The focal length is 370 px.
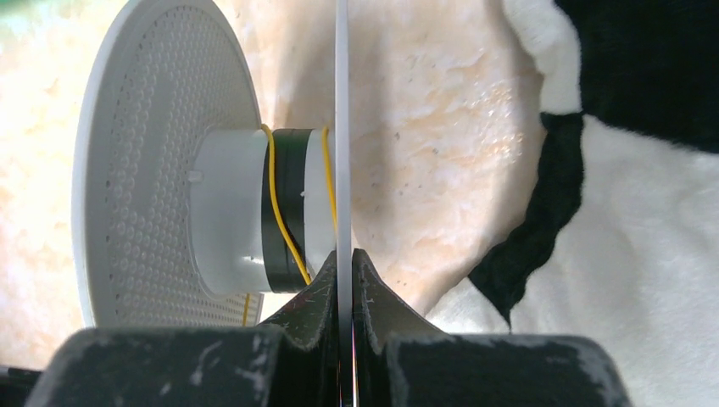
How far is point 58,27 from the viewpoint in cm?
29.9

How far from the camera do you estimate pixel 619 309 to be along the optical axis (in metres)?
0.147

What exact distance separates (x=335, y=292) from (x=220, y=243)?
7.8cm

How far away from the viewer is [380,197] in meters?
0.283

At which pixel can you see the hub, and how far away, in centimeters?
[229,203], 15.6 centimeters

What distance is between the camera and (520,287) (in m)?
0.223

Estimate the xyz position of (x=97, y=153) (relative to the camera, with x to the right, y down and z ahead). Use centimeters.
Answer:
(-7.3, -1.5, 10.1)

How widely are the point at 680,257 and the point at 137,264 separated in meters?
0.187

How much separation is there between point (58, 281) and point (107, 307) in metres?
0.364

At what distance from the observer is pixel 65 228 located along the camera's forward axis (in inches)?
13.99

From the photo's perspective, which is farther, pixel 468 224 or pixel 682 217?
pixel 468 224

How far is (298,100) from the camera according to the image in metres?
0.276

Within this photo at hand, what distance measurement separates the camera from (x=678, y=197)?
12.5 cm

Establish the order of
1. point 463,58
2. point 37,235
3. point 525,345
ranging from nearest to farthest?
point 525,345, point 463,58, point 37,235

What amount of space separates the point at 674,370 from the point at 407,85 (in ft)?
0.682

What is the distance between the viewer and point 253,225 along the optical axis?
0.515 feet

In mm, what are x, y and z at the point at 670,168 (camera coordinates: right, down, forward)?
(107, -13, 125)

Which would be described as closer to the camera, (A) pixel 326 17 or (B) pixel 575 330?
(B) pixel 575 330
